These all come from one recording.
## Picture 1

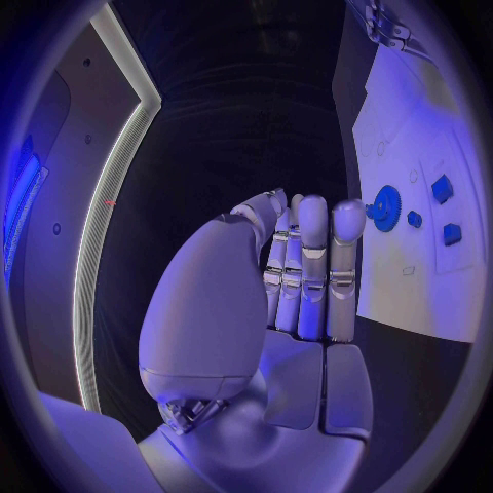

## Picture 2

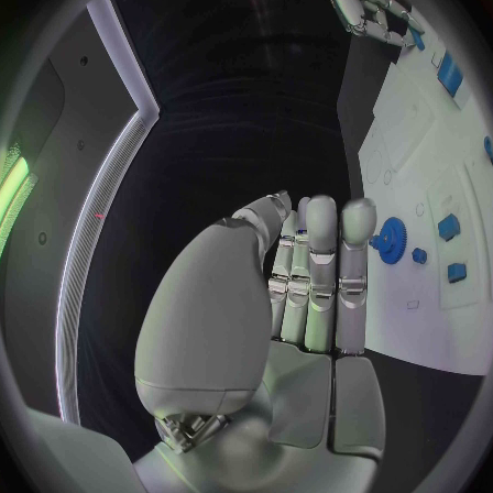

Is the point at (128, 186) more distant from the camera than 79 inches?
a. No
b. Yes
a

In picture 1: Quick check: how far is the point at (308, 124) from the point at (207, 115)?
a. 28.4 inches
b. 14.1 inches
a

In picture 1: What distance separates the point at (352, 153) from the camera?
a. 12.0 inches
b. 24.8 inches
a

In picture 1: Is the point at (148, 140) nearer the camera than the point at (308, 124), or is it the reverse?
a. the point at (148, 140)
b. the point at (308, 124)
b

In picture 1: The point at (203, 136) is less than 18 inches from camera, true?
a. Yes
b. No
b

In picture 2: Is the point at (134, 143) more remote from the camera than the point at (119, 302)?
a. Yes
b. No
a

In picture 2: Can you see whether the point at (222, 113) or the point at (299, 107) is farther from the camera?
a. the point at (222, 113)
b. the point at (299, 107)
a

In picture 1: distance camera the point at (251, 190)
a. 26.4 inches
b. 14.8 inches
a

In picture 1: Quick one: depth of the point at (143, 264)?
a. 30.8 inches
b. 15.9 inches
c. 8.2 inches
a

